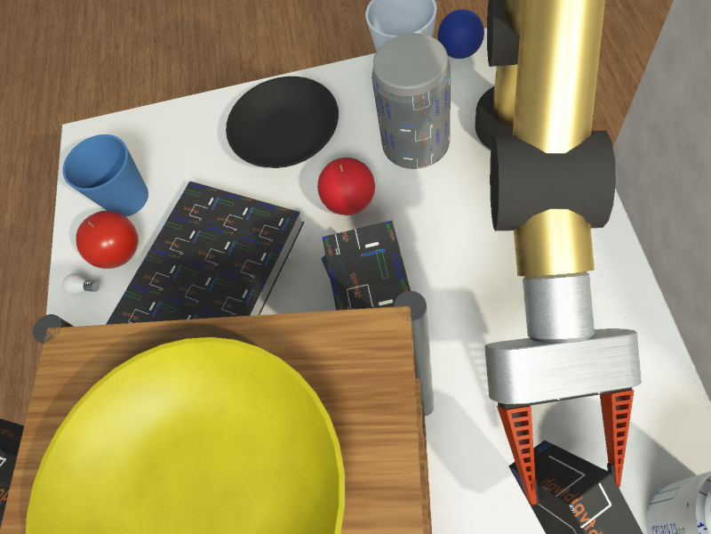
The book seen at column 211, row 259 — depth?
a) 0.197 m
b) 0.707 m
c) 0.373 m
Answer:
b
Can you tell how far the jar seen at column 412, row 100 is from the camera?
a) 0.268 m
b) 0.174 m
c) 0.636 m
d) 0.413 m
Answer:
c
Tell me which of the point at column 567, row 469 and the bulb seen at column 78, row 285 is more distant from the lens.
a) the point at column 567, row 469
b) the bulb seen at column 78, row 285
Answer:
b
